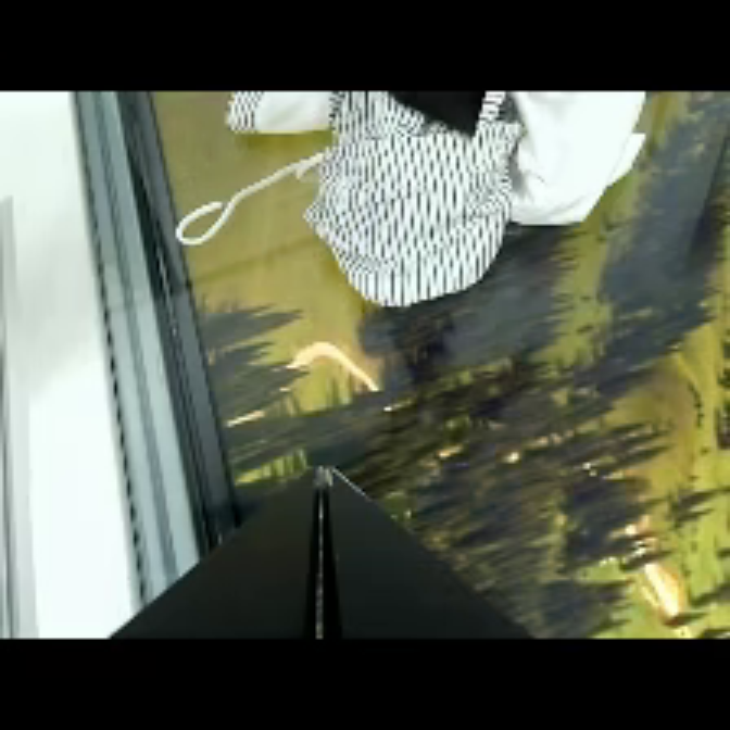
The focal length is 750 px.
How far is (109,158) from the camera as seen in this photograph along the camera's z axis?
67.0 cm

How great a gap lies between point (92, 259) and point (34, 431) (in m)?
0.159

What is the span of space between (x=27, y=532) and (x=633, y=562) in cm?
37.4

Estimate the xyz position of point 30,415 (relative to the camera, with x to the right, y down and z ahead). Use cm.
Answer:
(-20.9, 1.0, 55.0)

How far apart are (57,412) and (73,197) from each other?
0.220m

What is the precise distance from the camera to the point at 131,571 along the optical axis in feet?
1.536

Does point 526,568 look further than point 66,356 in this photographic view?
No

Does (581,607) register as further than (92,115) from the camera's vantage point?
No

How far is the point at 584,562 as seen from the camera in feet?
1.344

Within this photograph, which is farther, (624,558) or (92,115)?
(92,115)

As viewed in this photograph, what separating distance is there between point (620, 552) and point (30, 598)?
13.91 inches

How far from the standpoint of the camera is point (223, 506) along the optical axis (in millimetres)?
473

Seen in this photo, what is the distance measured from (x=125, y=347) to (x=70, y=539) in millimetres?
148

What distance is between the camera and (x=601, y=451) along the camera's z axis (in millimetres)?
439

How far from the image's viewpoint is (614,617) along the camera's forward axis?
393 mm

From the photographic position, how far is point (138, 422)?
52.2 centimetres

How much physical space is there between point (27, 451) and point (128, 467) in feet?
0.271

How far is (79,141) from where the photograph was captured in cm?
69.2

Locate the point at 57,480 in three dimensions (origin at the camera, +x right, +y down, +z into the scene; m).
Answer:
(-0.178, 0.054, 0.516)

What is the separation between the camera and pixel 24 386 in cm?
56.5

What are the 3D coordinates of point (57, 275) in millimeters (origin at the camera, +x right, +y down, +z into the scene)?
(-213, -104, 616)
